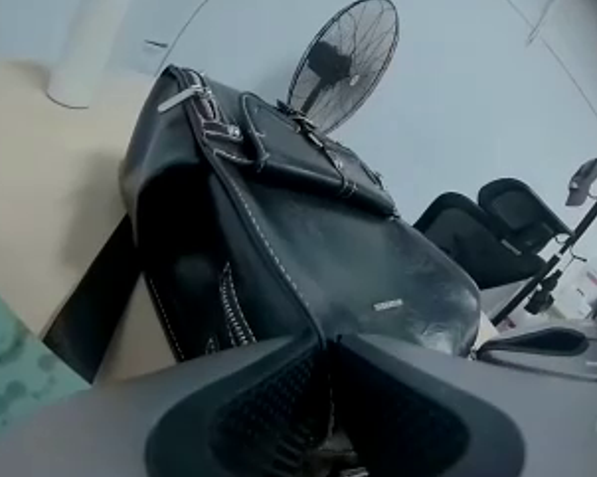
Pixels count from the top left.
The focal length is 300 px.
Of the point at (x=155, y=50) and the point at (x=392, y=133), the one farther from the camera is the point at (x=392, y=133).
Of the point at (x=455, y=185) and the point at (x=273, y=175), the one farther from the camera is the point at (x=455, y=185).
Of the point at (x=342, y=52) and the point at (x=465, y=151), the one farther from the camera is the point at (x=465, y=151).
Between the point at (x=342, y=52) and the point at (x=465, y=151), the distance is 1.04 m.
By my estimate, the point at (x=232, y=206) is 0.14 m from the camera.
